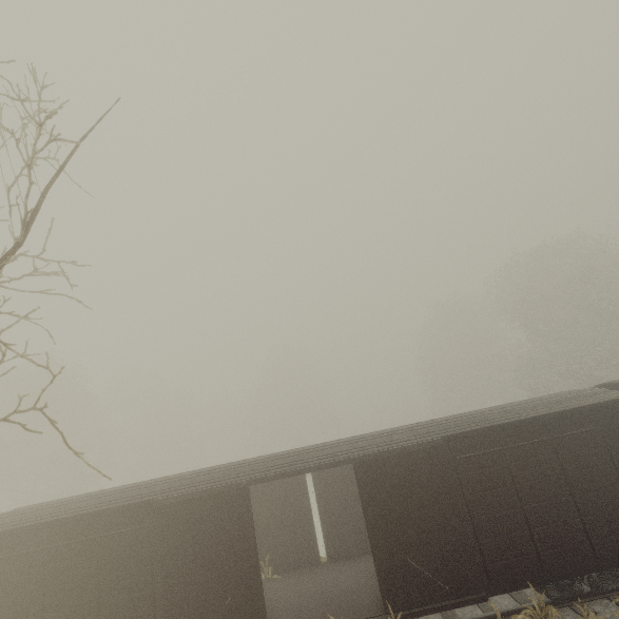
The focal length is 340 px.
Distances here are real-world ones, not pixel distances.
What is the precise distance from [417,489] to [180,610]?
6379 mm

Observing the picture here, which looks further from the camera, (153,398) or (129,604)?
(153,398)

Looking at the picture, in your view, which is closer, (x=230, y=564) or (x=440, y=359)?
(x=230, y=564)

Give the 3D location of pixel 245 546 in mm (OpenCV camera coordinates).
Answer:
(-1592, 5918, 8305)

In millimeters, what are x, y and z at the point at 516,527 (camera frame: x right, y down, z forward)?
(5123, 5442, 8269)

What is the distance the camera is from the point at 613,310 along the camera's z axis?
2882 cm

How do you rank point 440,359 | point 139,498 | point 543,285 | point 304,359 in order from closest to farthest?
point 139,498 → point 543,285 → point 440,359 → point 304,359

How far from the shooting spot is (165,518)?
8.53 metres

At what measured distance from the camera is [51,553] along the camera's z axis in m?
8.42

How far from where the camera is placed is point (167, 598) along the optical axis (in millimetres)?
8052

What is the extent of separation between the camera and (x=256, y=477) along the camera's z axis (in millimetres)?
8721

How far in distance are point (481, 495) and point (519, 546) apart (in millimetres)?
1370

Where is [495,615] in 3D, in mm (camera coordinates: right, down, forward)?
(4798, 7937, 8600)

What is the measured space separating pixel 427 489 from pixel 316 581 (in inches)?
187

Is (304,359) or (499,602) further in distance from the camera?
(304,359)

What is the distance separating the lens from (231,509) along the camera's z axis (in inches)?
336

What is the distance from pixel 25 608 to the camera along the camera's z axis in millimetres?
8097

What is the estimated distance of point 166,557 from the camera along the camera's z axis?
27.2 ft

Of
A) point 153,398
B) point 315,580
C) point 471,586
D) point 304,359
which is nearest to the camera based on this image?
point 471,586
